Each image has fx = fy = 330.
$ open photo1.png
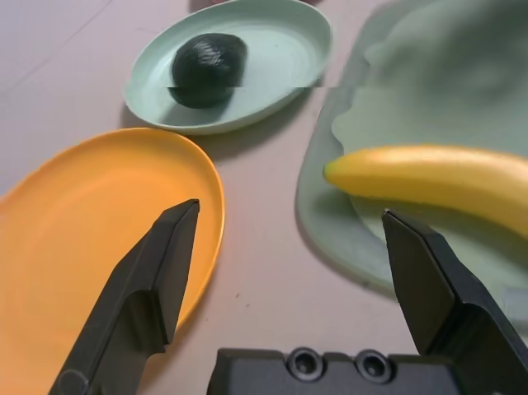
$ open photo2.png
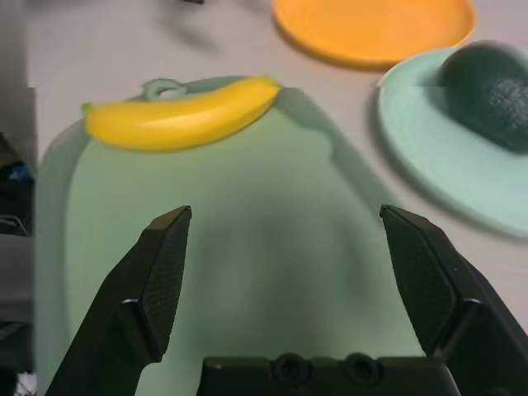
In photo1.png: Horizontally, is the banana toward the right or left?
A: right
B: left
A
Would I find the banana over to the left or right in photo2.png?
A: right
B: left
B
